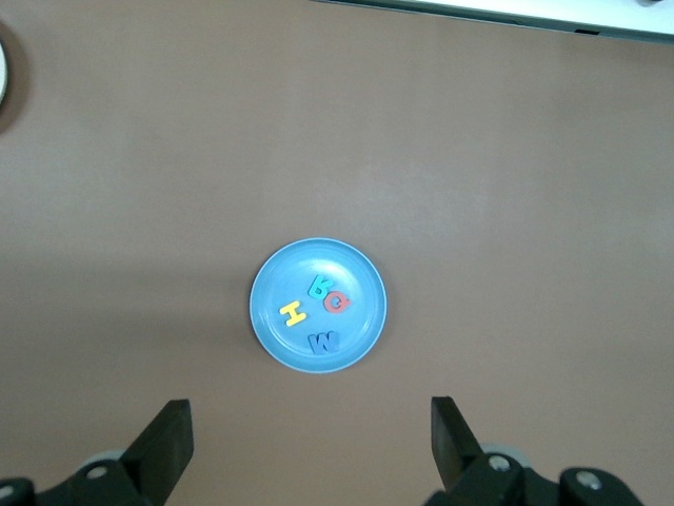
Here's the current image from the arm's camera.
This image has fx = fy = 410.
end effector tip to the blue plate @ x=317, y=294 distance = 44 centimeters.
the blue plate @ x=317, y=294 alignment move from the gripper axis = Left 2 centimeters, then down 5 centimeters.
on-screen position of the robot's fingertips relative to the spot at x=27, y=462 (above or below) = Above.
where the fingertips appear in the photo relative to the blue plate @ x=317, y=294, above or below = Below.
